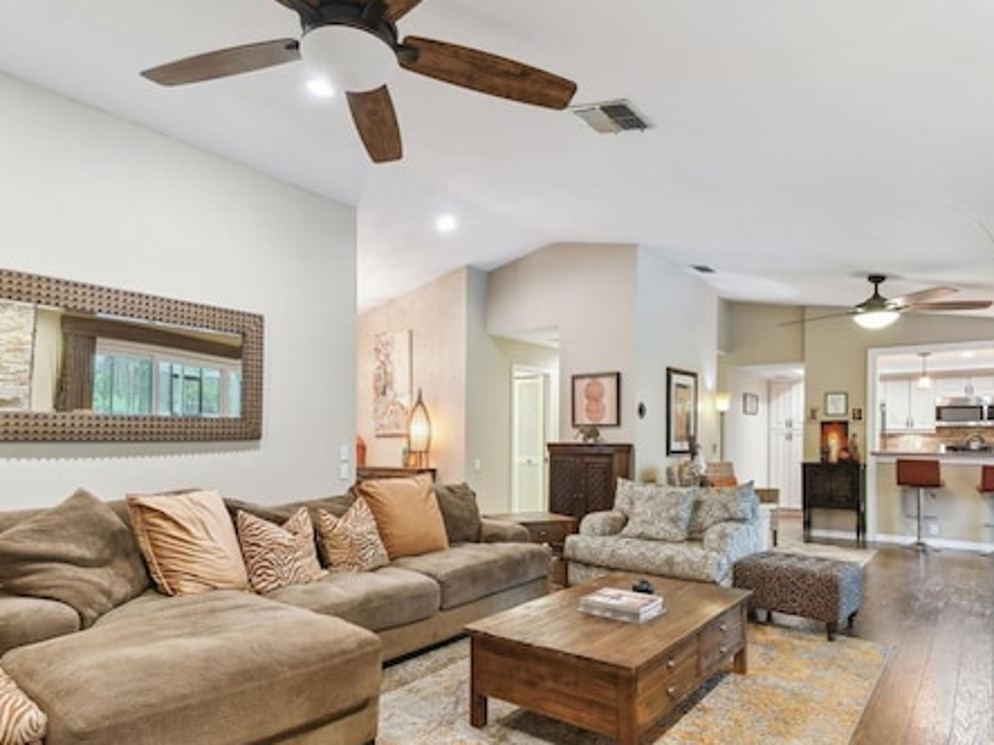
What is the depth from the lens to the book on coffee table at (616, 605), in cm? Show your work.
Edges: (580, 600), (664, 610)
Physical span across the line of sight ~ 39.0 cm
Span in the image = sqrt((664 - 580)**2 + (610 - 600)**2) = 85 px
Focal length ~ 650 px
Depth = focal length * physical span / span in the image = 650 * 39.0 / 85 = 298.2 cm
